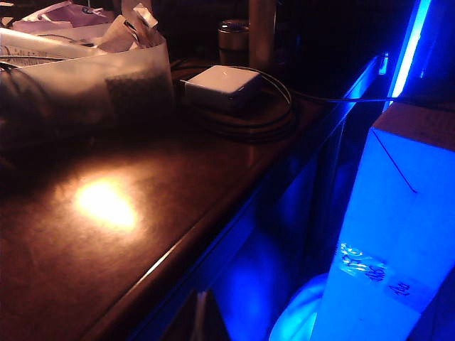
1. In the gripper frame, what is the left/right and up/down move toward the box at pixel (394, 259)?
7.2 inches to the right, 7.5 inches down
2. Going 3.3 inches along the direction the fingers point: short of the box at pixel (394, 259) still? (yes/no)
yes
